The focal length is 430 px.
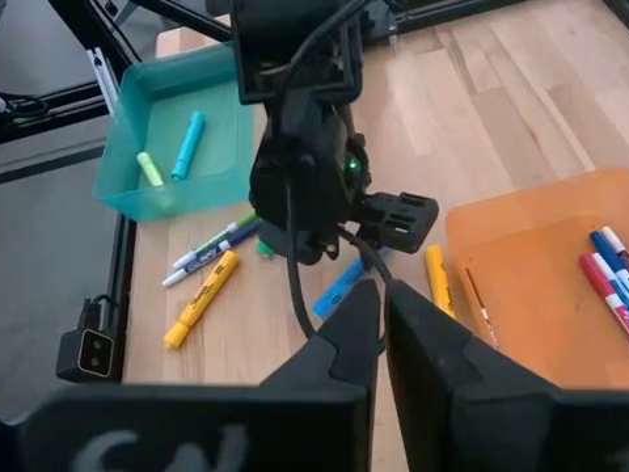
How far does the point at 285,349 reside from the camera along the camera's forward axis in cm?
44.7

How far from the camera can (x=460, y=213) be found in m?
0.408

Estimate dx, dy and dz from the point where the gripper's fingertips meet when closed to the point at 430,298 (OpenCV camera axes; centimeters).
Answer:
(10.2, 4.5, 32.9)

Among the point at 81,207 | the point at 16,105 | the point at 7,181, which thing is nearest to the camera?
the point at 16,105

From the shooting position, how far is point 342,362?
0.065 meters

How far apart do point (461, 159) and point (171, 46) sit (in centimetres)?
56.2

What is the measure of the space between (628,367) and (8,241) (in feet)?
7.168

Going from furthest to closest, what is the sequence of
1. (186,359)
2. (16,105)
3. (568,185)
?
1. (16,105)
2. (186,359)
3. (568,185)

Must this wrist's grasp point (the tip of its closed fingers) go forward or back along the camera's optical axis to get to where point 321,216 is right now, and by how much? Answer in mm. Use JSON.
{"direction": "forward", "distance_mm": 185}

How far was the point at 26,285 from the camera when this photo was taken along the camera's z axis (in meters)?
1.723

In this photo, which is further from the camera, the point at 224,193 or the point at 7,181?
the point at 7,181

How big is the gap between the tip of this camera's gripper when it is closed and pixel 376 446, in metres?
0.321

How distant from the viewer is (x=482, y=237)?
437mm

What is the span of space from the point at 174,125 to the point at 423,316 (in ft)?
2.172

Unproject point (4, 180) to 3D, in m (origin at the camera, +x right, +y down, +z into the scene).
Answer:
(-1.456, -0.263, 2.118)

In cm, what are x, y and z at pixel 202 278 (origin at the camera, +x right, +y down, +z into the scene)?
(-13.2, 5.1, 51.8)

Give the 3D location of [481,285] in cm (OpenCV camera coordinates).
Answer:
(17.1, 5.0, 42.6)

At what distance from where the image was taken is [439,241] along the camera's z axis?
0.465 m

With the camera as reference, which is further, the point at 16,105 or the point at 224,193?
the point at 16,105

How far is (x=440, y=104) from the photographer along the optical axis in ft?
1.861

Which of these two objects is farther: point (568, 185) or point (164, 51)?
point (164, 51)

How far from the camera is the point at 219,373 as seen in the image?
45.2 cm

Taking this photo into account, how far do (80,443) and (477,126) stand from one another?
56.8cm

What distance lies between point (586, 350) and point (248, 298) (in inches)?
13.55

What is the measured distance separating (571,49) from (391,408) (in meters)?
0.531

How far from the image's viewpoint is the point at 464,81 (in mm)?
578

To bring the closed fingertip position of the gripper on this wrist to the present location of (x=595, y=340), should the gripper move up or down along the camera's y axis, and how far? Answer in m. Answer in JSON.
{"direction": "down", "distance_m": 0.077}
